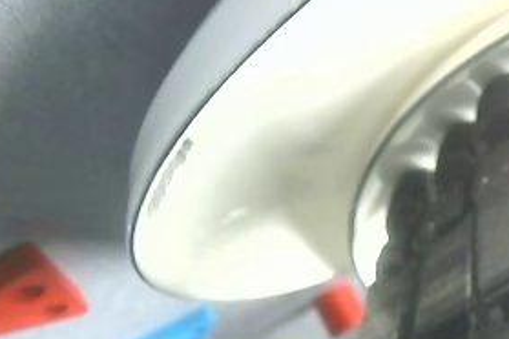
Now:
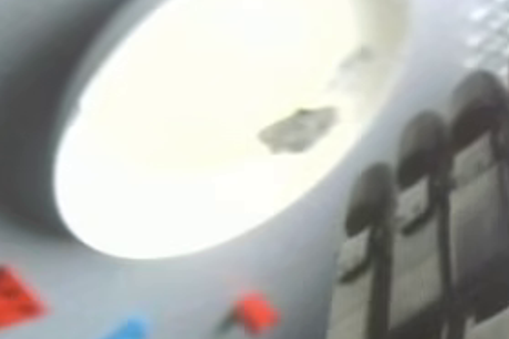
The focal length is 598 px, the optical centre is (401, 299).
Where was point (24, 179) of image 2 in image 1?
[88, 121]
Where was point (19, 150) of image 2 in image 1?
[88, 65]
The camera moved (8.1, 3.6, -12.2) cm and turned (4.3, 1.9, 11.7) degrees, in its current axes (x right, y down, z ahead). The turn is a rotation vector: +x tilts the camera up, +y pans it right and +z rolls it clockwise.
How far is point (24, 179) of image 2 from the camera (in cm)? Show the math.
Same point in image 1: (88, 121)
Lens distortion: small
Corrected for the turn = (88, 121) rotated by (-4.3, -1.9, -11.7) degrees = (42, 235)
Shift in y = 235 - 179 = 56 px
Pixels from centre = 235 - 299 = -64 px
Depth = (focal length × move down - pixels from centre × move ahead) / shift = (598 × 3.6 - (-64) × (-12.2)) / 56 = (2152.8 - 780.8) / 56 = 1372 / 56 = 24.5 cm
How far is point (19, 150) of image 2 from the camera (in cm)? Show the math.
Same point in image 1: (88, 65)
Lens distortion: small
Corrected for the turn = (88, 65) rotated by (-4.3, -1.9, -11.7) degrees = (33, 180)
Shift in y = 180 - 150 = 30 px
Pixels from centre = 180 - 299 = -119 px
Depth = (focal length × move down - pixels from centre × move ahead) / shift = (598 × 3.6 - (-119) × (-12.2)) / 30 = (2152.8 - 1451.8) / 30 = 701 / 30 = 23.4 cm
